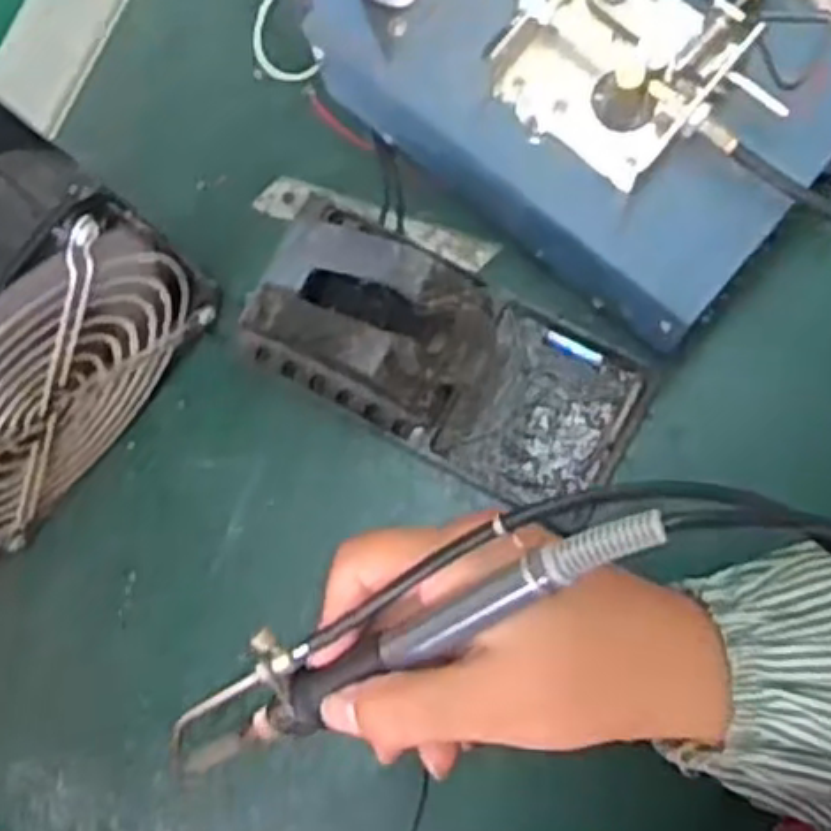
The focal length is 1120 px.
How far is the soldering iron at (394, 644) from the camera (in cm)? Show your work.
Edges: (173, 742), (666, 542)
Physical size across the line of sight ≈ 16.2 cm
Size in pixels = √((666 − 173)² + (742 − 542)²) = 532 px
Distance = focal length × physical size / size in pixels = 1120 × 16.2 / 532 = 34.1 cm
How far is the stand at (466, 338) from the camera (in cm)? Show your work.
Edges: (265, 268), (619, 459)
Physical size across the line of sight ≈ 15.0 cm
Size in pixels = √((619 − 265)² + (459 − 268)²) = 402 px
Distance = focal length × physical size / size in pixels = 1120 × 15.0 / 402 = 41.8 cm
